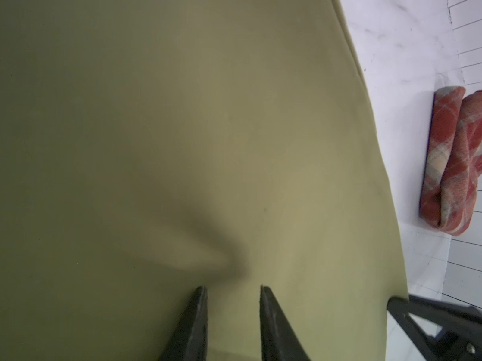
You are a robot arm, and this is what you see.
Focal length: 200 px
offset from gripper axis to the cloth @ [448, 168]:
right 34cm and down 4cm
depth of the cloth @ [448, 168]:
31cm
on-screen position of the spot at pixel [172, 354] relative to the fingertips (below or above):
below
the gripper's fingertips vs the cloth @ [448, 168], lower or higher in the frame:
lower
